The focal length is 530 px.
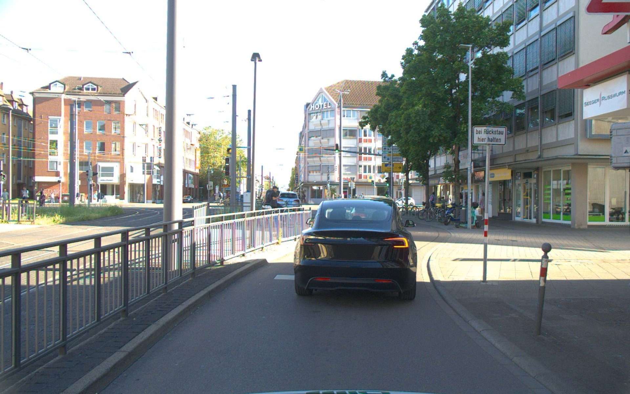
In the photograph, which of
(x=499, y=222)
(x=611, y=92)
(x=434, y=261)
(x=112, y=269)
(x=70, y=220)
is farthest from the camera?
(x=499, y=222)

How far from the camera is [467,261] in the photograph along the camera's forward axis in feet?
40.1

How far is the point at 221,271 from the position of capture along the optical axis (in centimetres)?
942

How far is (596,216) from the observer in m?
25.7

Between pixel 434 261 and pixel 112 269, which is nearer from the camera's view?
pixel 112 269

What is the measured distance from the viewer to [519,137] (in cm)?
3221

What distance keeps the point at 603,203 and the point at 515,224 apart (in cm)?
438

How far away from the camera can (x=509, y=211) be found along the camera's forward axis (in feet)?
111

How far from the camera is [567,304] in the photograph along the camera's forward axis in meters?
7.37

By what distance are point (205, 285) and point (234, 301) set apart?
0.78m

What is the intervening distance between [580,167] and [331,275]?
72.7 ft

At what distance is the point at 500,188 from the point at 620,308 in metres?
30.4

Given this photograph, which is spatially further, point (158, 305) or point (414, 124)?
point (414, 124)

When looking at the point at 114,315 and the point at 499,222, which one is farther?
the point at 499,222

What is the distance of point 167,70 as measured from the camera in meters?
9.67

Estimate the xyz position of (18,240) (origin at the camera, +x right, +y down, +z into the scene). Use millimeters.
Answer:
(-8875, 1301, 15581)

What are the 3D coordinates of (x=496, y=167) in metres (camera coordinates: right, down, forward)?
(10.46, -1.48, 31.39)

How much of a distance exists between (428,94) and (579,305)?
911 inches

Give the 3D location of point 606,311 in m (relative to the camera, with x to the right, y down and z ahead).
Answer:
(3.73, 1.45, 6.89)

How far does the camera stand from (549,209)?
29.2 m

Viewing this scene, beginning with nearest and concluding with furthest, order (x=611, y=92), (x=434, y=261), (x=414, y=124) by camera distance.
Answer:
(x=611, y=92) < (x=434, y=261) < (x=414, y=124)

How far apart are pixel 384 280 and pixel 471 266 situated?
486 centimetres

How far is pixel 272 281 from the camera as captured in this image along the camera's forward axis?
9.28 m
